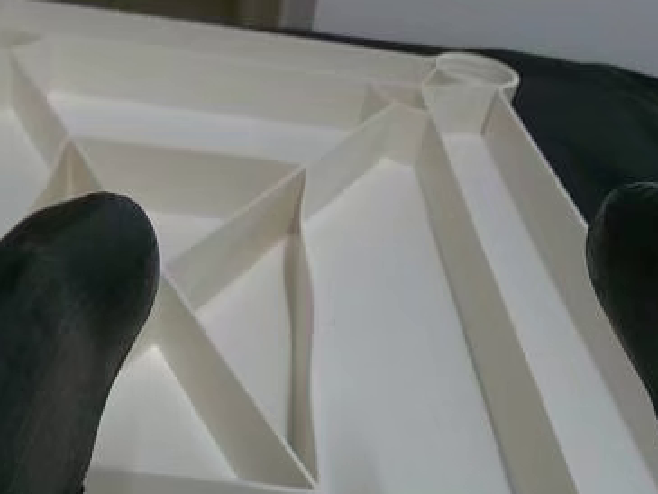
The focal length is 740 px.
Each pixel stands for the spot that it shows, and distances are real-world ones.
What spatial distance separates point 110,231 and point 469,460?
0.169m

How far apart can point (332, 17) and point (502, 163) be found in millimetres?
321

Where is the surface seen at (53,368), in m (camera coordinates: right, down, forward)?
(-0.026, 0.011, 0.070)

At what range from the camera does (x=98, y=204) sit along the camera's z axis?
9.2cm

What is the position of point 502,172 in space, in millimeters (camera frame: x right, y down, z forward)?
(83, -36, 353)

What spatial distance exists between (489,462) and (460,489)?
0.013 metres

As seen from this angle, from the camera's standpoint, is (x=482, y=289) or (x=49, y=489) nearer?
(x=49, y=489)

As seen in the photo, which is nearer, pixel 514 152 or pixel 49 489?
pixel 49 489

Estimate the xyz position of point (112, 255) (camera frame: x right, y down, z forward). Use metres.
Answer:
(-0.026, 0.001, 0.087)

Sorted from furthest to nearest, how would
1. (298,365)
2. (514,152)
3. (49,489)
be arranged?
1. (514,152)
2. (298,365)
3. (49,489)

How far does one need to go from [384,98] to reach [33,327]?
0.312 metres

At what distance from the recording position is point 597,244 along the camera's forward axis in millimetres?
98

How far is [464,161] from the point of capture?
14.23 inches

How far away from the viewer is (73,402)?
0.248 feet

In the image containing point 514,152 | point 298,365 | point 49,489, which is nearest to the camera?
point 49,489

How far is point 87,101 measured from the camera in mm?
363

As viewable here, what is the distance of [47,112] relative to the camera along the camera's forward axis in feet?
0.977

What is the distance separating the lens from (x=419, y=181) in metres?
0.361

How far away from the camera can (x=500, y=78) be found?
40.8 cm

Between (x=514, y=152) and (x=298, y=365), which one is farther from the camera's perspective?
(x=514, y=152)

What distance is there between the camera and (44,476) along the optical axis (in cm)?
6.9

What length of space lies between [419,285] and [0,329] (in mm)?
240
